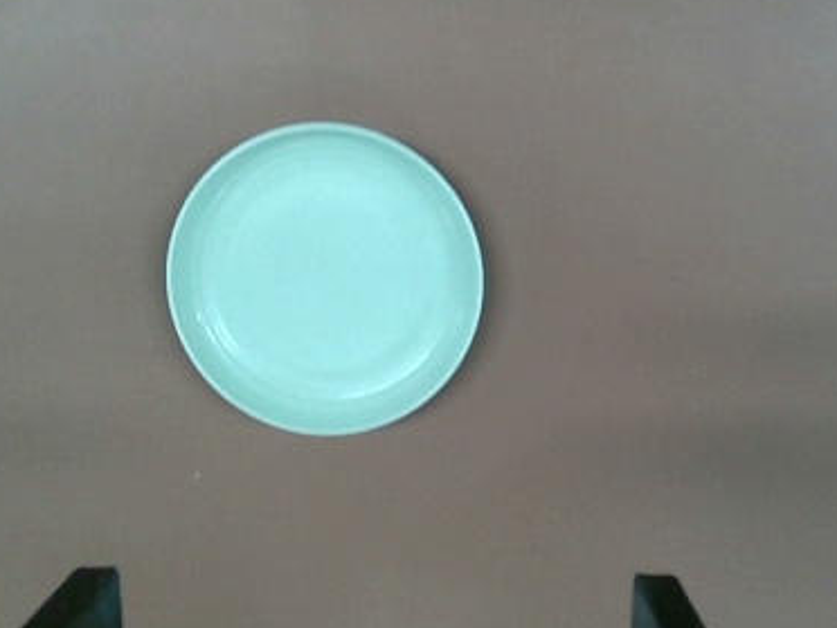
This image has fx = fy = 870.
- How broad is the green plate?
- About 7.8 inches, judging by the image.
